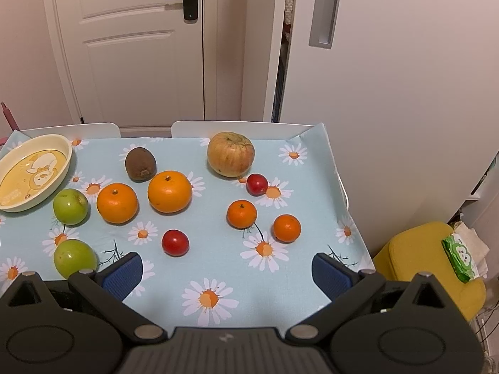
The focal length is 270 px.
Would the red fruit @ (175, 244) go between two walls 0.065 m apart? yep
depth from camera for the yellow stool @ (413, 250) 67.6 cm
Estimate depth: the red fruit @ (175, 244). 30.5 cm
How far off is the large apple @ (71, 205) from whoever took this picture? 31.6 cm
